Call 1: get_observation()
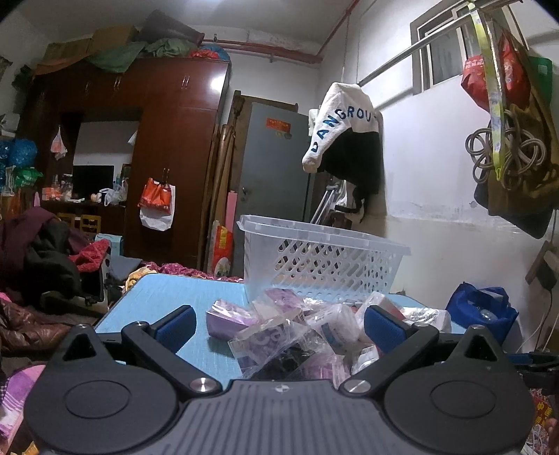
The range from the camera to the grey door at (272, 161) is 2.75 m.
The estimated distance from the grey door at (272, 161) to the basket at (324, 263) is 2.56 m.
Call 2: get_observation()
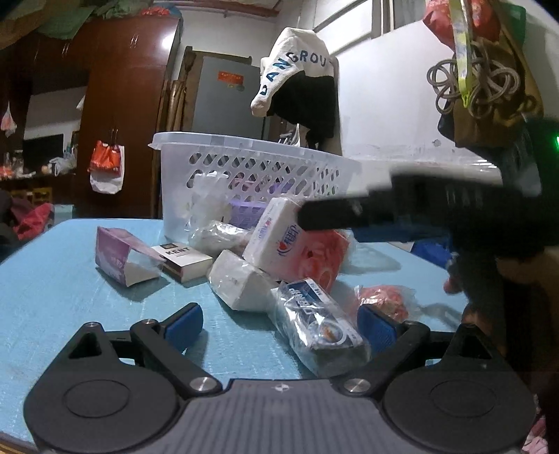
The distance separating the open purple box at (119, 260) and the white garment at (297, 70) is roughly 1.32 m.
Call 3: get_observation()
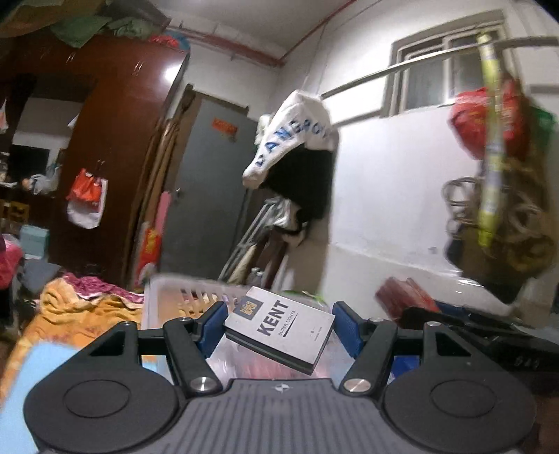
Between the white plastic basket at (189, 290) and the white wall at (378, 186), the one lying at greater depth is the white wall.
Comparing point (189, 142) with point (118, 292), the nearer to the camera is point (118, 292).
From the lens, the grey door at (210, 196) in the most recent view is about 2.58 m away.
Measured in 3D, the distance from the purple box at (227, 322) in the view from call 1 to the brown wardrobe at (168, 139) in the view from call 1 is 2.46 m.
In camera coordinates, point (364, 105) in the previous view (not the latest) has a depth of 1.09 m.
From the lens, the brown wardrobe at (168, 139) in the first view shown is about 2.19 m away.
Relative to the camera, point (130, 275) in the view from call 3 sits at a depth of 2.18 m.
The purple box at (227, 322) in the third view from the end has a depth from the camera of 0.27 m.
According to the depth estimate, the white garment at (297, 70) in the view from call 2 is 1.09 m from the camera.
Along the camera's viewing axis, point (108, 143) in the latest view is 1.76 m out.
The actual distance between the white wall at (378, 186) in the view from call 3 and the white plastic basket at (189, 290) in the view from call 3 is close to 0.98 m.
